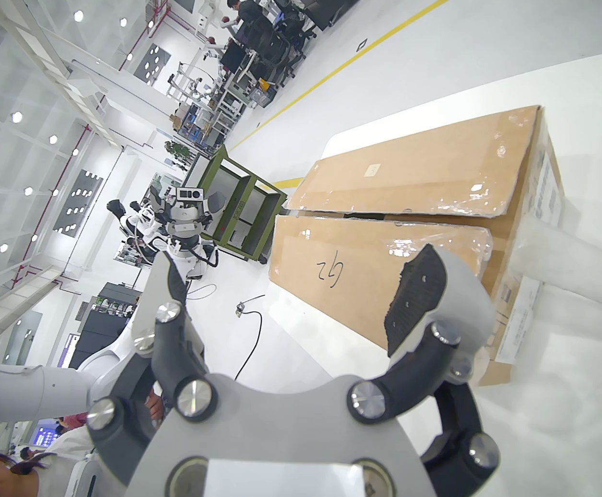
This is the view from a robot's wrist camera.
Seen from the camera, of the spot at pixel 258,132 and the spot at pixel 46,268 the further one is the spot at pixel 46,268.
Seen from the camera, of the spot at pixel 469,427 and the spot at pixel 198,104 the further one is the spot at pixel 198,104.
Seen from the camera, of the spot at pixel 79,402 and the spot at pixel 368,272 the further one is the spot at pixel 79,402.
